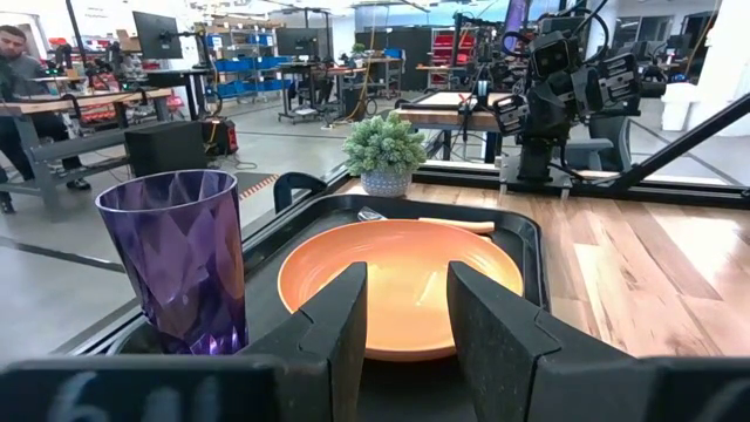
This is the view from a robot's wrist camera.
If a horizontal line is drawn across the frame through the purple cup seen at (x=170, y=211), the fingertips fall below it.
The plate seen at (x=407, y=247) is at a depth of 49 centimeters.
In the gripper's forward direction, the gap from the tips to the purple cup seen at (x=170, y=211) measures 12 centimeters.
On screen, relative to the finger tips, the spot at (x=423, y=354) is lower.
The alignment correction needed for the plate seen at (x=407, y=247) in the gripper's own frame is 3 centimeters to the right and 15 centimeters down.
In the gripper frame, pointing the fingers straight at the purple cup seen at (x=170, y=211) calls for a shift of 14 centimeters to the left and 2 centimeters down.
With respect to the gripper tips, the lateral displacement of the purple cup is 14 centimeters to the left.
